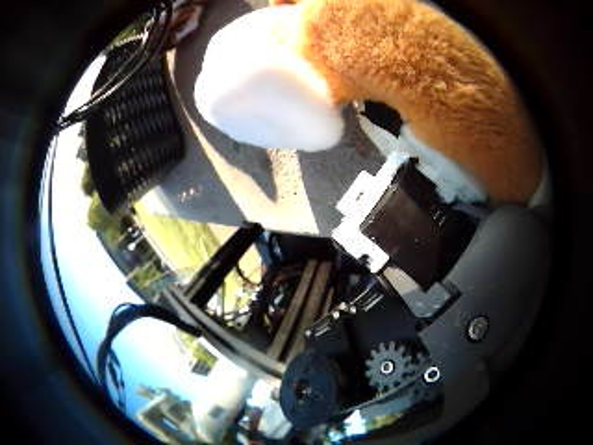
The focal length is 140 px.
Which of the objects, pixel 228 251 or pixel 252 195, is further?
pixel 228 251

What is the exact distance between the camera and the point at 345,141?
100mm

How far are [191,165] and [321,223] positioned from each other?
0.728ft

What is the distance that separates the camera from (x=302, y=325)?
0.169 meters

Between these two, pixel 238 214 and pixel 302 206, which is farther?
pixel 238 214

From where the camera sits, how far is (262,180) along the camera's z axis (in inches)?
6.20

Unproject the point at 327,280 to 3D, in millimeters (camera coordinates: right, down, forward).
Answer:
(55, 108, 229)

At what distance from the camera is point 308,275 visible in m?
0.238

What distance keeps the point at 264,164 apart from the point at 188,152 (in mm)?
146

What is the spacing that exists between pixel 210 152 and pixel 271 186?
0.327 ft

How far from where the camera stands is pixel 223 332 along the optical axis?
7.96 inches

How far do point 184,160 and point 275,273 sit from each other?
338 millimetres

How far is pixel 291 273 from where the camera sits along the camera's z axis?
0.369 metres

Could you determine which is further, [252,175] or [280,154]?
[252,175]

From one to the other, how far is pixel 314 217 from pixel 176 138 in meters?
0.224

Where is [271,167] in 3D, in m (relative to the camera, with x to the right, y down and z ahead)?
(-0.025, -0.054, 0.142)

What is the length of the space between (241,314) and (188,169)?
416mm

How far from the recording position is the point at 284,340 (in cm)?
15.1

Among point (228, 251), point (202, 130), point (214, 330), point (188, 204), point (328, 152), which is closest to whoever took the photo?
point (328, 152)

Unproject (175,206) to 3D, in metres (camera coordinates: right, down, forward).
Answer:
(-0.342, -0.035, 0.320)

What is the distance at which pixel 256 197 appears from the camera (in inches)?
7.03

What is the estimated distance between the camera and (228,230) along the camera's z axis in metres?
1.346

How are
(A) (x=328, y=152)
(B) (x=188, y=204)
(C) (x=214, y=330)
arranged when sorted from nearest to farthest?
(A) (x=328, y=152)
(C) (x=214, y=330)
(B) (x=188, y=204)
